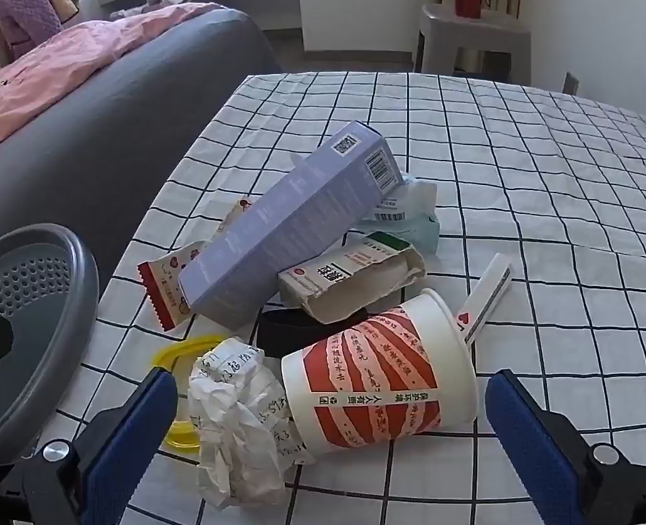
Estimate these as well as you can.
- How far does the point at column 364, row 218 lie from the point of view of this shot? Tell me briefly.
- About 25.2 cm from the camera.
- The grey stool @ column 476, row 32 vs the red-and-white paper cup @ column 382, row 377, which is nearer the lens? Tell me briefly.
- It looks like the red-and-white paper cup is nearer.
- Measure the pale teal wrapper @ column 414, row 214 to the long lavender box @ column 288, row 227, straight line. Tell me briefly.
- ~8.5 cm
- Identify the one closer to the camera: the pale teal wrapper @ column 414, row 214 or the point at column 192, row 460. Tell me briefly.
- The point at column 192, row 460 is in front.
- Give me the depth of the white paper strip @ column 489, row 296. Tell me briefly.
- The camera is 23.4 cm from the white paper strip @ column 489, row 296.
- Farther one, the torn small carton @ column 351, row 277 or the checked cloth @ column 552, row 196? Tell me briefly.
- The checked cloth is the farther one.
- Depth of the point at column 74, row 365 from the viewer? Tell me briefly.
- Estimated at 22.0 cm.
